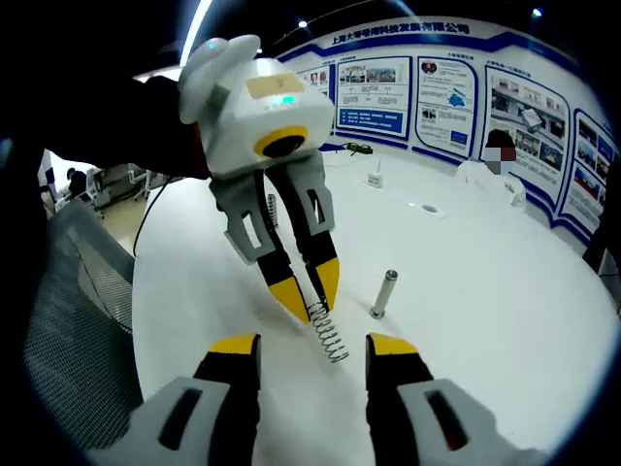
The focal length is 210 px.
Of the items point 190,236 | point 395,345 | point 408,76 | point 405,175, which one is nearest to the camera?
point 395,345

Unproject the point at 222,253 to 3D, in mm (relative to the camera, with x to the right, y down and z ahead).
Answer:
(-132, 20, 276)

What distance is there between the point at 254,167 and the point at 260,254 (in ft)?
0.19

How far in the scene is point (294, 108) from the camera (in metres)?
0.07

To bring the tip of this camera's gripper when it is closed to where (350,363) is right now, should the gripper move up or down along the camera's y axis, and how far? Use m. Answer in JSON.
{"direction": "down", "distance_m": 0.045}

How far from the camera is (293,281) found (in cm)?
14.6

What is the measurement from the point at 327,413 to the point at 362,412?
2.7cm

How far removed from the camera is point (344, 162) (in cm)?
78.8

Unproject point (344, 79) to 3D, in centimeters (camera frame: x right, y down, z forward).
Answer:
(42.7, -220.5, 215.4)

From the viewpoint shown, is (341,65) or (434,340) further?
(341,65)

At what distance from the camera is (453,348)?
0.499 ft

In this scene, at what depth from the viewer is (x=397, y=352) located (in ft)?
0.26

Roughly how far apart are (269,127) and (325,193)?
0.08 m

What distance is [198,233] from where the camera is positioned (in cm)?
32.1

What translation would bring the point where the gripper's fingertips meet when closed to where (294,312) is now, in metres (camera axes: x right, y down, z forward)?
(-0.019, -0.006, 0.024)

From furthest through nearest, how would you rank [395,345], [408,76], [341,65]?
[341,65] > [408,76] > [395,345]

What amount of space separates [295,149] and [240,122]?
3.8cm

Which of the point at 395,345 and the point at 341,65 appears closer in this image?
the point at 395,345

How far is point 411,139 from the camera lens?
74.01 inches

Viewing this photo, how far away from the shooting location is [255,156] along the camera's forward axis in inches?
3.95

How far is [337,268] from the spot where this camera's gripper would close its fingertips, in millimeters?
53

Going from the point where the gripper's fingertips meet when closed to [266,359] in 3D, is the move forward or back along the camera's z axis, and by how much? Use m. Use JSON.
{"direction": "forward", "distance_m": 0.027}

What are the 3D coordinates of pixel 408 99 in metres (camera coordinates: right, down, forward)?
(1.022, -1.522, 1.666)

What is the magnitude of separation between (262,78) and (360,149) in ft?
3.48

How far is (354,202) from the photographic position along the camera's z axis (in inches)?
17.26

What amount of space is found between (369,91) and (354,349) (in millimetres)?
2738

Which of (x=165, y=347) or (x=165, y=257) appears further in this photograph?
(x=165, y=257)
